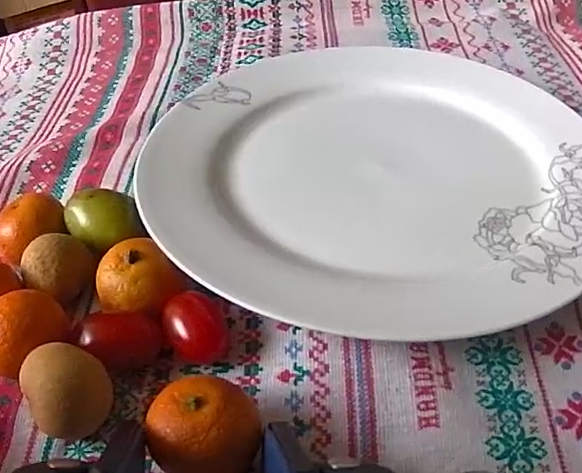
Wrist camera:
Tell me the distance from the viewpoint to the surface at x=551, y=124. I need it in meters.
Along the camera's viewing axis, the surface at x=551, y=124 is 0.271 m out.
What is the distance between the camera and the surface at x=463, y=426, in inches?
The surface at x=463, y=426 lies at roughly 6.6 in from the camera.
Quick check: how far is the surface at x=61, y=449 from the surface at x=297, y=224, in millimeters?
Measured point to point, the surface at x=61, y=449 and the surface at x=297, y=224 are 118 mm apart.
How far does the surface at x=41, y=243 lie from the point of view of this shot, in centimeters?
The camera sees the surface at x=41, y=243 at a depth of 21.6 cm.
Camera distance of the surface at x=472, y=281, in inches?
Seen from the camera, the surface at x=472, y=281 lies at a depth of 7.9 in.
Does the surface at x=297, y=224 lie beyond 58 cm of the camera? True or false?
false
